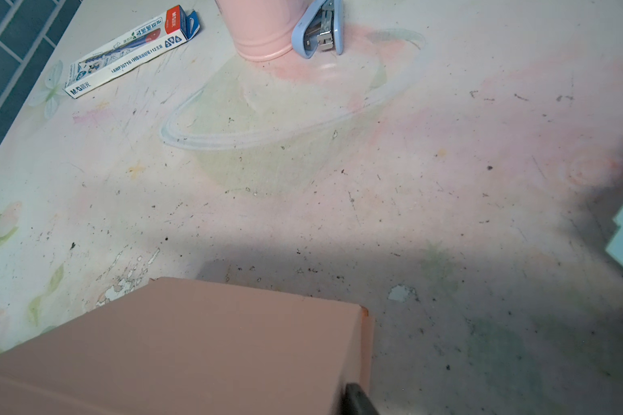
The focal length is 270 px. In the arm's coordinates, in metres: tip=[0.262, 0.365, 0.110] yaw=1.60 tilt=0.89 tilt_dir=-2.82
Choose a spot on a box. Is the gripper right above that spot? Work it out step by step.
Box: pixel (166, 31)
Spot straight below the gripper: (331, 380)
Gap right in the image ≈ -0.176 m
Gap up in the image ≈ 0.369 m
Image right, in the arm's axes = (cos(yaw), sin(yaw)) = (cos(1.60), sin(1.60)) = (-0.029, 1.000)
Image up, in the arm's axes = (-sin(yaw), cos(yaw)) = (-1.000, -0.029)
Move = gap right · image right + gap up · image up = -0.176 · (-0.029, 1.000) + 0.369 · (-1.000, -0.029) = (-0.364, -0.187) m
New position = tip + move = (0.262, 0.365) + (-0.364, -0.187) = (-0.102, 0.178) m
Length of the move = √((-0.364)² + (-0.187)²) = 0.409 m
Lined up (within 0.02 m)? 0.409 ≥ 0.02, so no
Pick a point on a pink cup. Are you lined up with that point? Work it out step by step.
Pink cup: pixel (260, 16)
Spot straight below the gripper: (331, 380)
Gap right in the image ≈ -0.038 m
Gap up in the image ≈ 0.292 m
Image right, in the arm's axes = (cos(yaw), sin(yaw)) = (cos(1.60), sin(1.60)) = (-0.029, 1.000)
Image up, in the arm's axes = (-sin(yaw), cos(yaw)) = (-1.000, -0.029)
Move = gap right · image right + gap up · image up = -0.038 · (-0.029, 1.000) + 0.292 · (-1.000, -0.029) = (-0.291, -0.046) m
New position = tip + move = (0.262, 0.365) + (-0.291, -0.046) = (-0.029, 0.319) m
Length of the move = √((-0.291)² + (-0.046)²) = 0.295 m
Lined up (within 0.02 m)? 0.295 ≥ 0.02, so no
